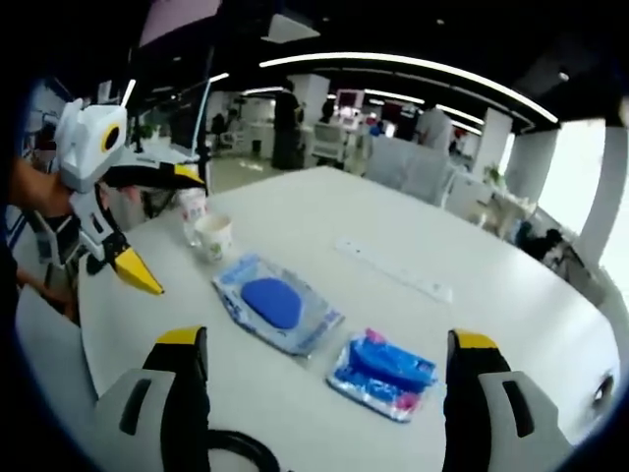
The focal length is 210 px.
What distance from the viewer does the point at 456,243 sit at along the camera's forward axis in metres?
0.59

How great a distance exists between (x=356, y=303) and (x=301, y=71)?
6.20m

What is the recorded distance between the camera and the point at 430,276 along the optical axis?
430 mm

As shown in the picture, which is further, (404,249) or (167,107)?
(167,107)

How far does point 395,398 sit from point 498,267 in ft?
1.90

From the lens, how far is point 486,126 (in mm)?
3458

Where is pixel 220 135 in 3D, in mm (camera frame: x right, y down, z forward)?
(-2385, -2399, 3953)

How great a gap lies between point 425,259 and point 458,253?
15.7 cm

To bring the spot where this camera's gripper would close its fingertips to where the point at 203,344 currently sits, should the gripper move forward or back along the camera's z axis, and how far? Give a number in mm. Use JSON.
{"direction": "back", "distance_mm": 43}

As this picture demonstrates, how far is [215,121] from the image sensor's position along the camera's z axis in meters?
3.90

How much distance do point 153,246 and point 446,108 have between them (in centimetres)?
627.6

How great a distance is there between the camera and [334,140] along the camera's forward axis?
2780 mm

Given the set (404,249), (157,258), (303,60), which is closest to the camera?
(157,258)

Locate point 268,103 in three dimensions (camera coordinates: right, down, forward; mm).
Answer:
(-1387, -3400, 4306)

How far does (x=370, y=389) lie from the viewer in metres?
0.21

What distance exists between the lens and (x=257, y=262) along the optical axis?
375 millimetres

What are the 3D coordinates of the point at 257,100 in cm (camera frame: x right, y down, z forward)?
(-168.1, -352.2, 426.5)

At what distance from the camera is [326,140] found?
2.81m

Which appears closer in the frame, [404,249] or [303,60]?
[404,249]

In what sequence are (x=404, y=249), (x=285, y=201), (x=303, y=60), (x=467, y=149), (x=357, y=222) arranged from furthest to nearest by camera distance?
(x=467, y=149) → (x=303, y=60) → (x=285, y=201) → (x=357, y=222) → (x=404, y=249)

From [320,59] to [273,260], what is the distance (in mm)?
5583

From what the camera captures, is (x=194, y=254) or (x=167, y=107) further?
(x=167, y=107)

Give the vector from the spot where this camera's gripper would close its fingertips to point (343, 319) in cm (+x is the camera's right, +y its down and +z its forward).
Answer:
(1.9, 6.8, 17.7)

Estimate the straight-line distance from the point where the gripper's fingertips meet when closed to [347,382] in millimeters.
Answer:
157

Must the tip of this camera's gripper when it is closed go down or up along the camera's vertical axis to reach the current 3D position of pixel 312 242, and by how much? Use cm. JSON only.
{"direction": "up", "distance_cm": 4.8}

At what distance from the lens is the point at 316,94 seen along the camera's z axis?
443.0cm

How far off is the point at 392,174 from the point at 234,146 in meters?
4.20
